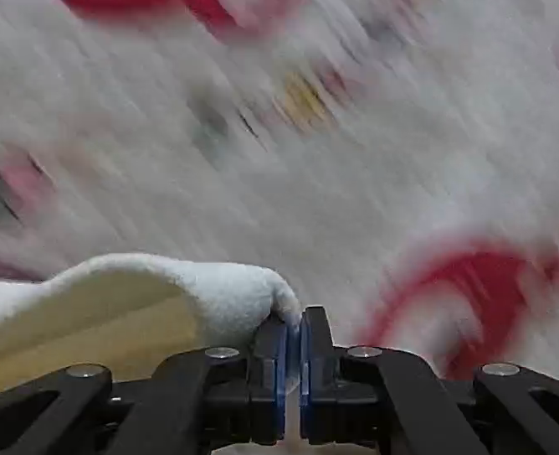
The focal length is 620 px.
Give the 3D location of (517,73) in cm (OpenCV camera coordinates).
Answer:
(20.2, -12.8, 49.2)

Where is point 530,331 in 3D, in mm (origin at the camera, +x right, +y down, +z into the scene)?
(239, 102, 563)

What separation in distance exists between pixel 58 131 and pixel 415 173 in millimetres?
295

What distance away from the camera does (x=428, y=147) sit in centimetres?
50.6

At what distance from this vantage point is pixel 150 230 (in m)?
0.511

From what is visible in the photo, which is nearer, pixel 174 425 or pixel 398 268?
pixel 174 425

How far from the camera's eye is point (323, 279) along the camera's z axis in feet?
1.755

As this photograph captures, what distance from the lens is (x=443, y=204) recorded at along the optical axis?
0.517 meters

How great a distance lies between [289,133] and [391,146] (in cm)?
8.4

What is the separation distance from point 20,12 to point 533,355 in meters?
0.562

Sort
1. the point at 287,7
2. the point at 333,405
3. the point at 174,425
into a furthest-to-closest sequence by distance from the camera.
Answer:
the point at 287,7 > the point at 333,405 > the point at 174,425

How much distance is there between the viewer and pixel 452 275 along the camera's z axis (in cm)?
52.8

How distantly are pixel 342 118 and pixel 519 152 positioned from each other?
15.7 cm

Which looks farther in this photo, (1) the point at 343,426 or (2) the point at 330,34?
(2) the point at 330,34

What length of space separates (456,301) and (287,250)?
15.5 centimetres

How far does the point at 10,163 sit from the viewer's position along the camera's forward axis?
19.07 inches

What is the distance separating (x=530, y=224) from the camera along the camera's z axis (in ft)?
1.719

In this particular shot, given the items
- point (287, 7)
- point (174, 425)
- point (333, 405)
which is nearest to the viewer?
point (174, 425)

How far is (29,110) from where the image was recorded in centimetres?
47.3

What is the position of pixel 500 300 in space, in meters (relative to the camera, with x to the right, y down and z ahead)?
(0.198, 0.068, 0.540)

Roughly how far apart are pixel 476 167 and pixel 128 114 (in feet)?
0.953

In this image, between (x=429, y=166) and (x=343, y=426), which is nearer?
(x=343, y=426)

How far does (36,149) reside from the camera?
48.3cm
